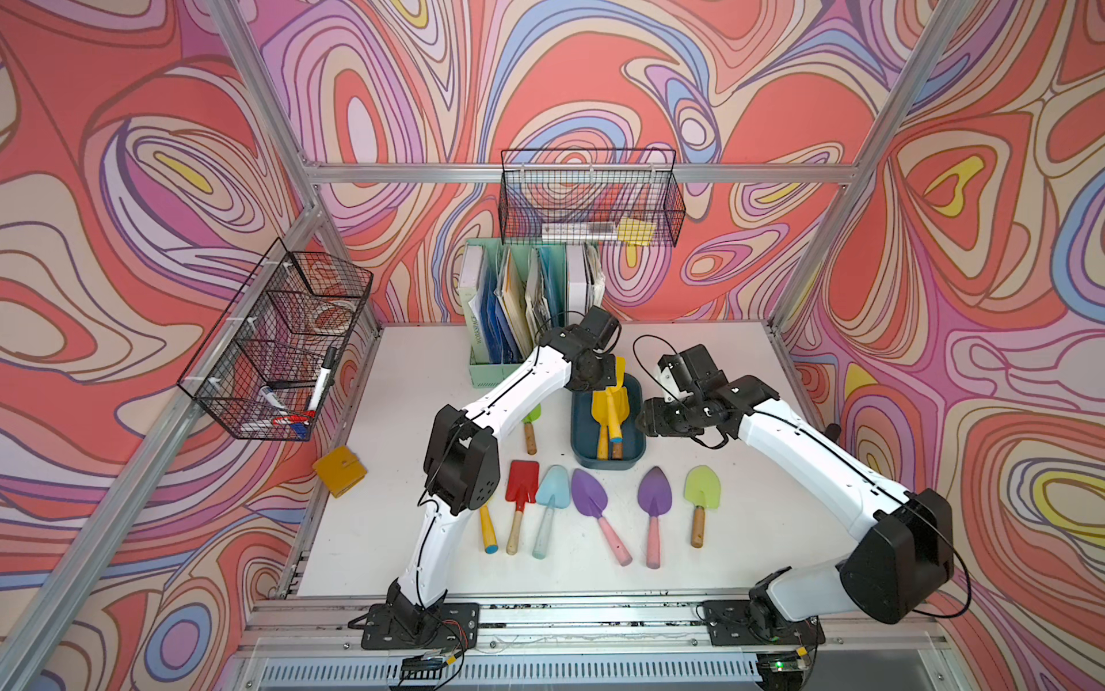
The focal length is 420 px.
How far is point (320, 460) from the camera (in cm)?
94.2
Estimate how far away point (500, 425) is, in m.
0.556
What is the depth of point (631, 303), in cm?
121.9
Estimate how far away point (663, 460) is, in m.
0.956
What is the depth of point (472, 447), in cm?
53.1
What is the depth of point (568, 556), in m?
0.830
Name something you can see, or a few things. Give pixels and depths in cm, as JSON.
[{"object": "yellow sticky note block", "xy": [342, 470], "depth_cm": 94.1}, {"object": "red shovel wooden handle", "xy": [522, 479], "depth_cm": 92.0}]
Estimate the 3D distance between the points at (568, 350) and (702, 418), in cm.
22.3
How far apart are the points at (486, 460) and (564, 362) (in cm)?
19.3
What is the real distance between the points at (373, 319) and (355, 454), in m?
0.428
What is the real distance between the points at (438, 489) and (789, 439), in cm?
46.3
